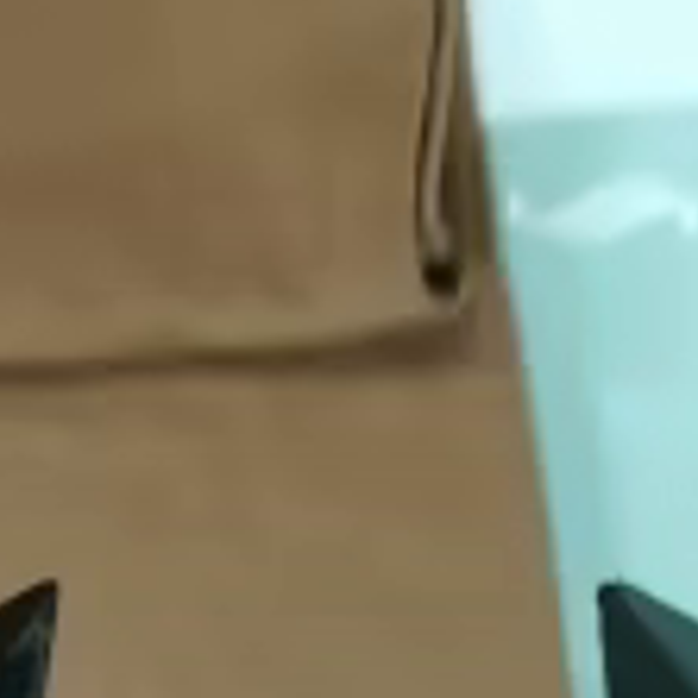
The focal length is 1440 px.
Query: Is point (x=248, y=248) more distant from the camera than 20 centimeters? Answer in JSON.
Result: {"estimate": true}
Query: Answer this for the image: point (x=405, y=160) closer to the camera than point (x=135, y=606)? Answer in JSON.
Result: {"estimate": true}
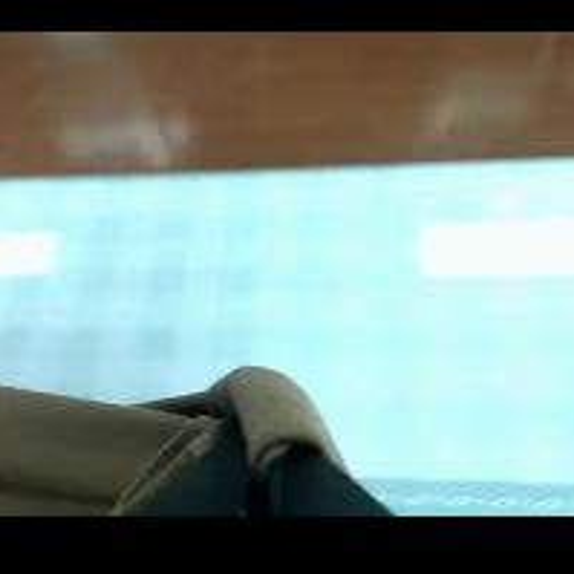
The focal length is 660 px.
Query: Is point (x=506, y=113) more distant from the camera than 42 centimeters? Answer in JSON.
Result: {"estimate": true}
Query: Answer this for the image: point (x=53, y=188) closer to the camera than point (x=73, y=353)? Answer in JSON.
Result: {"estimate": false}
